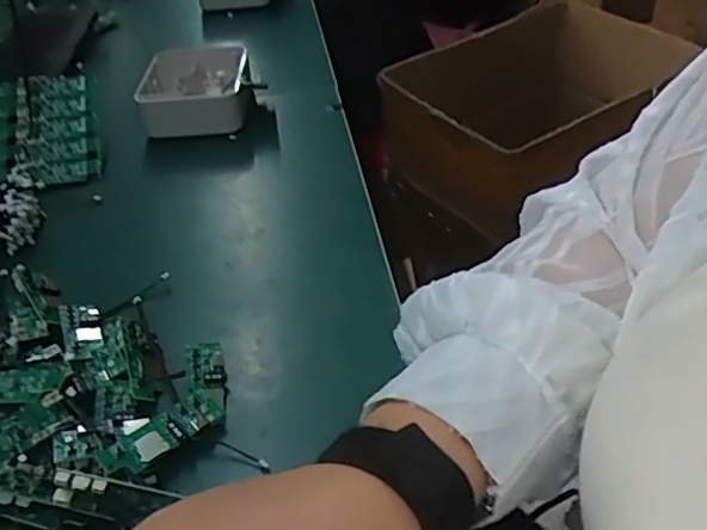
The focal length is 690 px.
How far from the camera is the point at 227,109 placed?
648mm

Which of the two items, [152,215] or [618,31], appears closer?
[152,215]

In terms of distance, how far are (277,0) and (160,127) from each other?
14.30 inches

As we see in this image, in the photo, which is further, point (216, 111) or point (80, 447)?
point (216, 111)

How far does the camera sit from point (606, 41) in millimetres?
1025

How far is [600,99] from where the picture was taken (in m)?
1.082

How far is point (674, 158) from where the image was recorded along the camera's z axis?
296 mm

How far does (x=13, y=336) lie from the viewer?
0.459 m

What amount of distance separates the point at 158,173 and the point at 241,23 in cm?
36.6

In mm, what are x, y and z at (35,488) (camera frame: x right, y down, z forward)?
(-161, 113, 350)

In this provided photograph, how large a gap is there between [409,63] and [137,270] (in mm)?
502

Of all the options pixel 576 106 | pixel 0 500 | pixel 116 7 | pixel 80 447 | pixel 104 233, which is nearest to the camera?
pixel 0 500

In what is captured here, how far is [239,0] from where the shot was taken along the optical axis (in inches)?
36.36

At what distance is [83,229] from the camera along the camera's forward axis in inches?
22.08

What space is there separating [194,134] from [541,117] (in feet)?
1.969

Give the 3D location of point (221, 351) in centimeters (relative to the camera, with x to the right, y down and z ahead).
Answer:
(-8.4, 5.5, 44.2)

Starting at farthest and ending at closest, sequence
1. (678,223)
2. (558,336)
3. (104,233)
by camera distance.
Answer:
(104,233) > (558,336) > (678,223)

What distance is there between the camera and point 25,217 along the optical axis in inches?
21.22

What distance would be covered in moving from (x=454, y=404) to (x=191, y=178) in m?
0.419

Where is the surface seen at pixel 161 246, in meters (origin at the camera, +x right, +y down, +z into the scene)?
(-0.145, -0.014, 0.524)

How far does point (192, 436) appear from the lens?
1.264ft

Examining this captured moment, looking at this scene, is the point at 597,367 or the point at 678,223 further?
the point at 597,367

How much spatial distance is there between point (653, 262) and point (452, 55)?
2.266 ft
